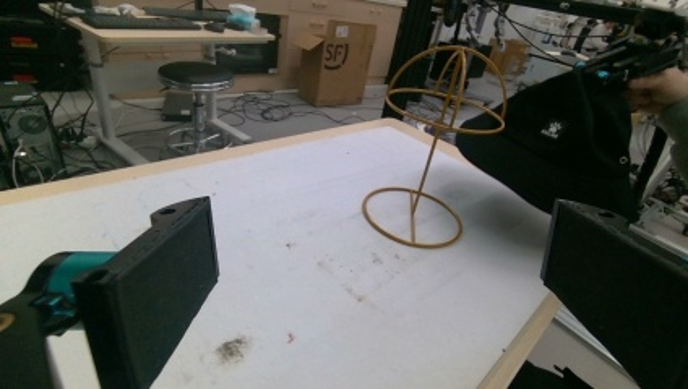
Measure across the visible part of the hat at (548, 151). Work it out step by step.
True span ≈ 18.7 cm
Edge pixels: (543, 209), (556, 77)
Span in the image = √((556 − 543)² + (209 − 77)²) = 133 px
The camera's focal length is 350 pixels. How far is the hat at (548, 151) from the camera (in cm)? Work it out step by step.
Distance from the camera = focal length × true span / span in the image = 350 × 18.7 / 133 = 49.2 cm
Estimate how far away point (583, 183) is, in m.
0.468
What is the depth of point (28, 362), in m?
0.048
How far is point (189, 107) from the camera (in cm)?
226.3
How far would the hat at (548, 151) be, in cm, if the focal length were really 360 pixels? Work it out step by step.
Distance from the camera = focal length × true span / span in the image = 360 × 18.7 / 133 = 50.6 cm
